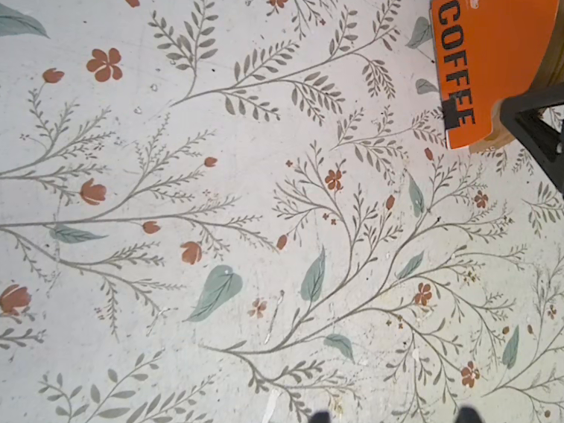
What's the spatial distance between the spot at pixel x=207, y=177 and the spot at pixel x=227, y=42?
(1) 12 centimeters
(2) 8 centimeters
Answer: 2
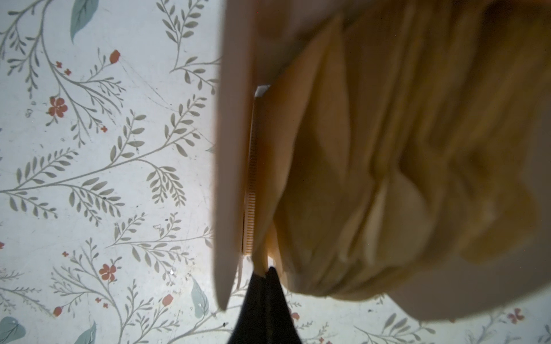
What's the spatial distance between the spot at pixel x=184, y=246 and the spot at pixel x=289, y=313?
(1) 16 centimeters
(2) 10 centimeters
Answer: 2
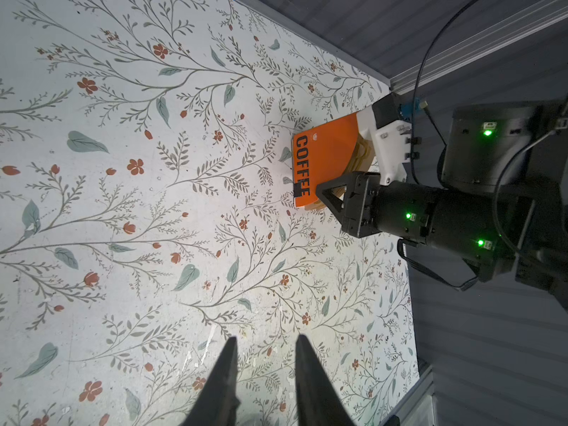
What's the spatial distance between the spot at pixel x=307, y=312 and the spot at pixel x=400, y=205?
(1) 11 centimeters
(2) 22 centimeters
(3) 5 centimeters
(4) 2 centimeters
Answer: 2
